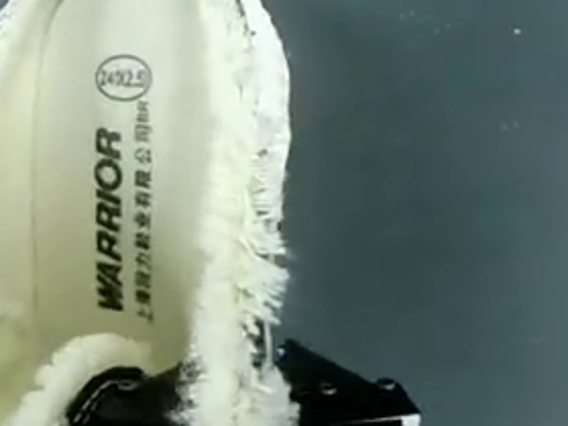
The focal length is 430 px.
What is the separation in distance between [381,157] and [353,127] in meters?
0.012

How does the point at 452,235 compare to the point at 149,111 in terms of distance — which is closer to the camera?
the point at 149,111

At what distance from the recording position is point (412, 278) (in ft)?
0.414

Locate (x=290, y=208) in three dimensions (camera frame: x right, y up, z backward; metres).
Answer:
(0.002, 0.001, -0.128)

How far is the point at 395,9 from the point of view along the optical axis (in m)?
0.119

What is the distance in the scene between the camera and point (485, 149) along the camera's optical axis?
120 millimetres

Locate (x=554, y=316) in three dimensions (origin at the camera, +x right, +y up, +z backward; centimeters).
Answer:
(9.2, -3.6, -12.3)

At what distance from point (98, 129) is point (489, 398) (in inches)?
5.85

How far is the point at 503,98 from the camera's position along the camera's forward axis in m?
0.118

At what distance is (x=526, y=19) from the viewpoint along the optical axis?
114mm

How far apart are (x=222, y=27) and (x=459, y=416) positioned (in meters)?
0.140

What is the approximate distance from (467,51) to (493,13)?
0.018 meters

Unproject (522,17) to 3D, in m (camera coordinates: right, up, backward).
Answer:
(0.079, 0.062, -0.115)

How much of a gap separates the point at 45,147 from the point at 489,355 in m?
0.148

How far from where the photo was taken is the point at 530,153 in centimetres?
11.9

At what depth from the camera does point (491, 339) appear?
126 mm

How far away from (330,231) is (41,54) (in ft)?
0.316

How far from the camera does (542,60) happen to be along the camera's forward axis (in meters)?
0.115

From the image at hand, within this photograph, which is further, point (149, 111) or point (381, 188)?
point (381, 188)

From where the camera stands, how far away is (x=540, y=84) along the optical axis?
0.116 meters

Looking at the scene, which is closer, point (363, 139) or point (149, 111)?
point (149, 111)
